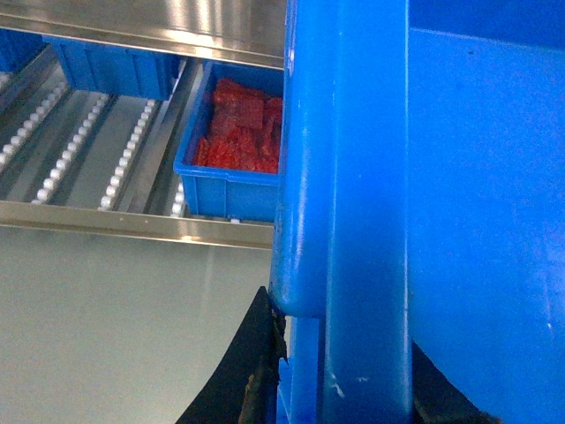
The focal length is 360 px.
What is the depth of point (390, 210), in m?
0.067
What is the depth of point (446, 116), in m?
0.251
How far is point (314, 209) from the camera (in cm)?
6.9
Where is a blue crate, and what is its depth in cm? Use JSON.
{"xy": [110, 70], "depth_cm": 103.3}
